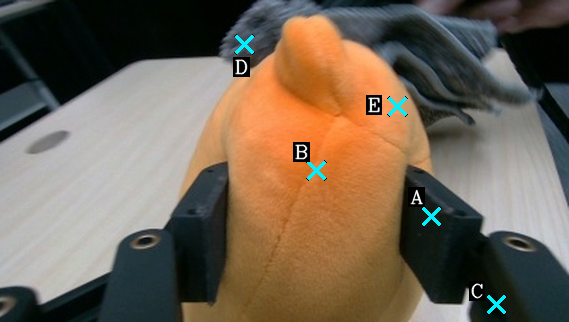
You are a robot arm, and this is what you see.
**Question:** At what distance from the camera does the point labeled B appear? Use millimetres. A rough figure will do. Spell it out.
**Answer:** seventy-seven millimetres

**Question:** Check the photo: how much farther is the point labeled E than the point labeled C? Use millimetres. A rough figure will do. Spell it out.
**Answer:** twenty-one millimetres

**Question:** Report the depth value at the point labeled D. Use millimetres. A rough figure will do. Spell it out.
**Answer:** one hundred eighty millimetres

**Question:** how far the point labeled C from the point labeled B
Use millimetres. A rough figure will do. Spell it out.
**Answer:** forty-seven millimetres

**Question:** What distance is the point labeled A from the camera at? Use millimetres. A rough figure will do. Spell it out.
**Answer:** seventy-four millimetres

